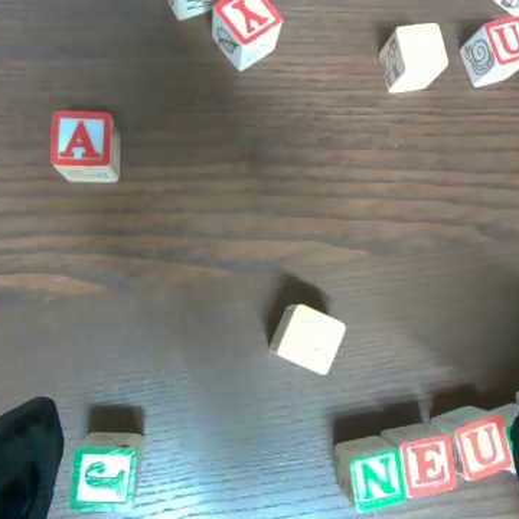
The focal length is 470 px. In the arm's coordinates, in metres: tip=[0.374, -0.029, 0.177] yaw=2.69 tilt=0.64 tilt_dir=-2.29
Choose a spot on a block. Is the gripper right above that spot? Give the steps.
Block: at (499, 51)
Going straight down, the gripper lands at: (219, 364)
Error right in the image ≈ 0.172 m
Error up in the image ≈ 0.199 m
Image right, in the arm's axes = (cos(yaw), sin(yaw)) = (cos(2.69), sin(2.69)) = (-0.900, 0.436)
Image up, in the arm's axes = (-sin(yaw), cos(yaw)) = (-0.436, -0.900)
Move = error right × image right + error up × image up = 0.172 × (-0.900, 0.436) + 0.199 × (-0.436, -0.900) = (-0.242, -0.104) m
New position = tip + move = (0.374, -0.029) + (-0.242, -0.104) = (0.132, -0.133) m
Length of the move = √((-0.242)² + (-0.104)²) = 0.263 m
Lined up (within 0.02 m)? 0.263 ≥ 0.02, so no
